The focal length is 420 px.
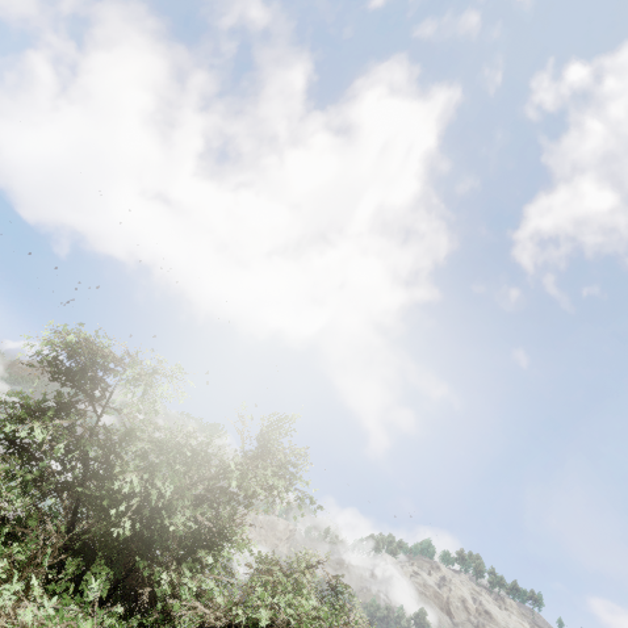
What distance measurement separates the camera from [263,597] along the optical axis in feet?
13.2

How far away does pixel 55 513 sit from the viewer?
405 centimetres

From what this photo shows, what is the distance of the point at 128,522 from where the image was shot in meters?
3.78

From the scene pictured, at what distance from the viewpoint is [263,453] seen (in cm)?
468

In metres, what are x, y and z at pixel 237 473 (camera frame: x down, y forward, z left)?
(1.62, 4.27, 0.79)

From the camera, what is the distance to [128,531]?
3.94 metres

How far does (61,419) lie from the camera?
13.8 feet

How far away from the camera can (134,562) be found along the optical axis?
452 cm

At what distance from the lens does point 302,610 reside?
4.13 m

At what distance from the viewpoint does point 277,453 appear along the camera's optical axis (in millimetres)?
5272
